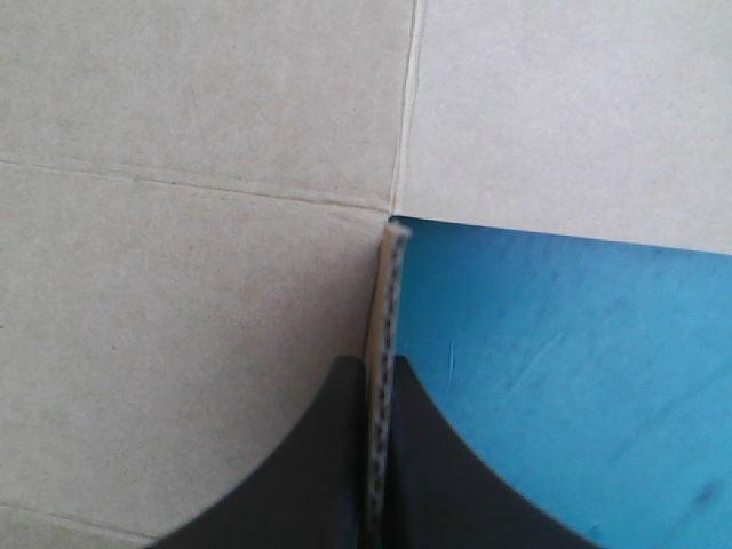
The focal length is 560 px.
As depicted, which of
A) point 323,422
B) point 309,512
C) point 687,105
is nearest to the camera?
point 309,512

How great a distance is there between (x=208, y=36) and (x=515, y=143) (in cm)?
9.7

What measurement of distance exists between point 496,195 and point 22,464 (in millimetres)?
181

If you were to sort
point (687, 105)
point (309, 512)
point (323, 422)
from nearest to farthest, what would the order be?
point (309, 512), point (323, 422), point (687, 105)

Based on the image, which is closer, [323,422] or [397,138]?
[323,422]

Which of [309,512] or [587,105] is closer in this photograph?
[309,512]

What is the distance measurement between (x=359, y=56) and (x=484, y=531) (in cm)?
13.7

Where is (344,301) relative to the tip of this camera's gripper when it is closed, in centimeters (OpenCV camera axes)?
(-0.8, -1.5, 5.4)

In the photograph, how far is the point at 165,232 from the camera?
0.178 metres

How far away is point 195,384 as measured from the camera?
0.184 meters

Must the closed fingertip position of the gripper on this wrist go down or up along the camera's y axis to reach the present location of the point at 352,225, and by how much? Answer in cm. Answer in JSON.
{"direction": "up", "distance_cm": 3.9}

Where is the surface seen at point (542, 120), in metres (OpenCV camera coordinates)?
(0.053, -0.038, 0.168)

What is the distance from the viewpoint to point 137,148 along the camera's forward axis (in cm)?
17.5

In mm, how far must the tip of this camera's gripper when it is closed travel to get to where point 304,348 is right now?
60

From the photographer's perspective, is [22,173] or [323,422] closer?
[323,422]

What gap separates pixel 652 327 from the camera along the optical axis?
174mm

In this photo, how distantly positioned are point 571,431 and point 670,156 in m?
0.090

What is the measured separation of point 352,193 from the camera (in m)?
0.172

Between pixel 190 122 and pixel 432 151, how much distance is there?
2.92 inches

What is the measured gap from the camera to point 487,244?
17.6 centimetres

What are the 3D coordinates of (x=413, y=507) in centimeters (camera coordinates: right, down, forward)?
(0.6, 3.1, 6.8)

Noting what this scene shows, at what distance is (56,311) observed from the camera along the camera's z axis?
0.184 metres

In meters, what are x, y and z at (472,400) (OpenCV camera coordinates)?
(0.035, 0.050, 0.184)

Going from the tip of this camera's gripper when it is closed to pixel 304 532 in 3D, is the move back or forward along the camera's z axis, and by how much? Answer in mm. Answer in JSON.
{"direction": "back", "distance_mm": 61}

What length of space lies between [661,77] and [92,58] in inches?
6.60

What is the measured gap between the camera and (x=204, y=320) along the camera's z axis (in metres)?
0.180

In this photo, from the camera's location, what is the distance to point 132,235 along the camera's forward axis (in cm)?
17.9
